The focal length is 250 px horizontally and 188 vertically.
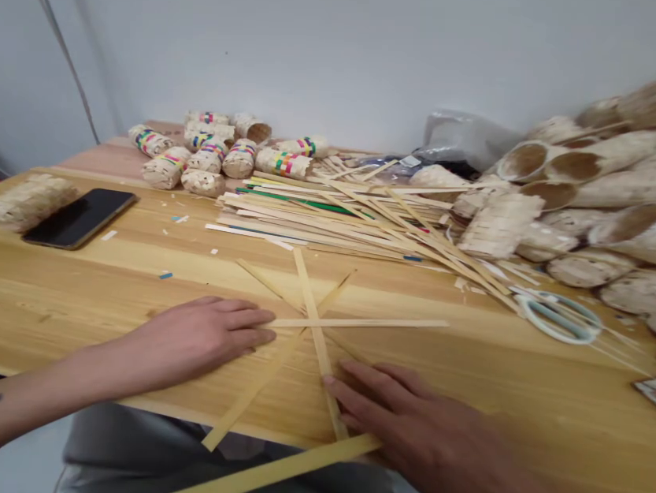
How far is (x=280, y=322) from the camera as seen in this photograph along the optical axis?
0.878 ft

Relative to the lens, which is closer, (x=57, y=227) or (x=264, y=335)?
(x=264, y=335)

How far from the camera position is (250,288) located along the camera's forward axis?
0.291m

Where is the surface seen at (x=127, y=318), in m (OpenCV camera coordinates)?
(-0.212, 0.101, 0.216)

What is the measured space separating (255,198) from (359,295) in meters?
0.262

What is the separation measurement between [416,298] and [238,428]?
0.900 ft

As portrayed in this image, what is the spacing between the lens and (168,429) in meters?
0.281

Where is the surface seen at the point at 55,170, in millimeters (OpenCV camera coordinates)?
(-505, -195, 371)

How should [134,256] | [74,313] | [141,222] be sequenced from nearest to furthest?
1. [74,313]
2. [134,256]
3. [141,222]

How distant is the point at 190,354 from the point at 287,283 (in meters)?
0.165

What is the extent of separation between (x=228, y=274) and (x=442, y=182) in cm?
45.0

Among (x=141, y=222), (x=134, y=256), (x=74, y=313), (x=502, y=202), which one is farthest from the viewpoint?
(x=502, y=202)

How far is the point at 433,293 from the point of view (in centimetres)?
37.1

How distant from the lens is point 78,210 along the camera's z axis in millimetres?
324

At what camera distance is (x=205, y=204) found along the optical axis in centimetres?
40.3

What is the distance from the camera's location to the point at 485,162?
640 mm

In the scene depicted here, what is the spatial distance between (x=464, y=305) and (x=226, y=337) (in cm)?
31.3

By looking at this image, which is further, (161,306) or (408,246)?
(408,246)

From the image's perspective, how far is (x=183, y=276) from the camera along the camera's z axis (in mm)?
278

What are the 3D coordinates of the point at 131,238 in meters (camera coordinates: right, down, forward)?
(-0.280, -0.019, 0.302)

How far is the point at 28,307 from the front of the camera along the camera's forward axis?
191 mm

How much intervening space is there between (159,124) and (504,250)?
83.1 centimetres

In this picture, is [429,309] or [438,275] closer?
[429,309]
